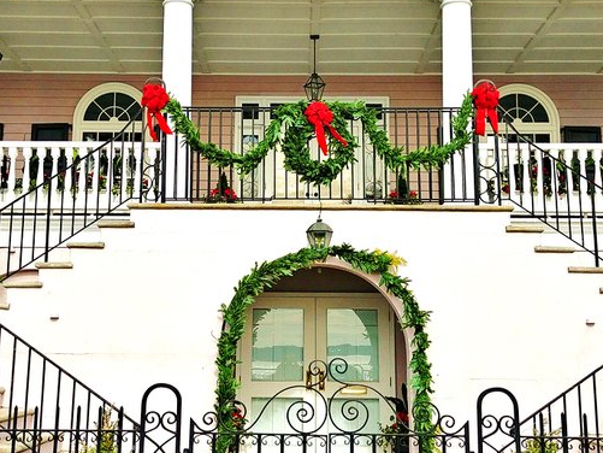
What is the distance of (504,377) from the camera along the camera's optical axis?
7044 millimetres

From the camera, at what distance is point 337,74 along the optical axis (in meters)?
12.8

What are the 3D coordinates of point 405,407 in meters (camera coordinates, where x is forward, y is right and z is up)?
(8.01, 1.22, -2.13)

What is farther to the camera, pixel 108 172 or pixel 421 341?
pixel 108 172

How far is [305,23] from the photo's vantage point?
1089 centimetres

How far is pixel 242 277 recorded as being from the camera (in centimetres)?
723

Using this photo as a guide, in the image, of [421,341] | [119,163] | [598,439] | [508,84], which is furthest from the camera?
[508,84]

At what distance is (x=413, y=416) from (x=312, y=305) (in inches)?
116

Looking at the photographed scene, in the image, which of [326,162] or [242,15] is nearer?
[326,162]

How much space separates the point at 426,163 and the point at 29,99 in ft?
27.5

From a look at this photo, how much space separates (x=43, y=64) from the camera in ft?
41.1

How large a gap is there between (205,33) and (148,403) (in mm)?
6483

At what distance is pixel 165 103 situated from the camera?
780 centimetres

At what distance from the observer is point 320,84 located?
11.4 meters

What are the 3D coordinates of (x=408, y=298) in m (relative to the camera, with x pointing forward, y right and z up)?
(7.07, 1.11, -0.74)

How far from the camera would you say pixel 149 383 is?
279 inches

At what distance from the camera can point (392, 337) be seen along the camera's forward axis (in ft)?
31.4

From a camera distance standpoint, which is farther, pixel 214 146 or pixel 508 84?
pixel 508 84

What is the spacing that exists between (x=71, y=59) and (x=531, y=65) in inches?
326

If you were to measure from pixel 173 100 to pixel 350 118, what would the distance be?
2035mm

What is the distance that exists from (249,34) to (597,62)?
624 centimetres

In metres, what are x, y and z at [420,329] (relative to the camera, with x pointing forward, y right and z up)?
(7.04, 1.23, -1.06)

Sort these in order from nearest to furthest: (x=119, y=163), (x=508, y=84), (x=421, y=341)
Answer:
(x=421, y=341), (x=119, y=163), (x=508, y=84)
